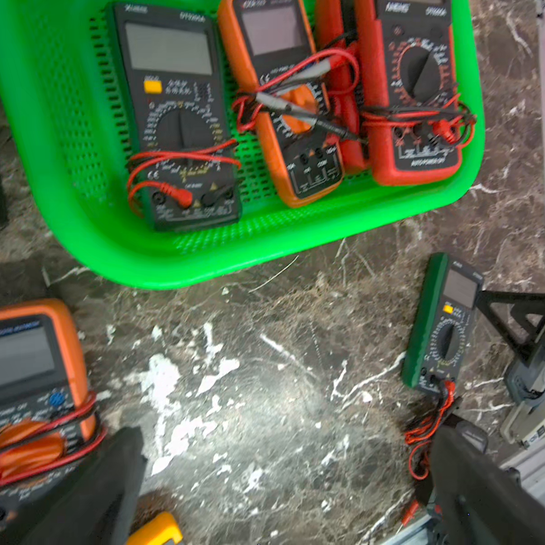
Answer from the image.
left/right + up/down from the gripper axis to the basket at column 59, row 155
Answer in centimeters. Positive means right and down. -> (-13.0, -6.5)
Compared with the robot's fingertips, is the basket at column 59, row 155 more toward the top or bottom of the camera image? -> top
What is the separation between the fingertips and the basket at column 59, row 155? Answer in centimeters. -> 19.0
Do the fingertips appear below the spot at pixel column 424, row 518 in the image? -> no
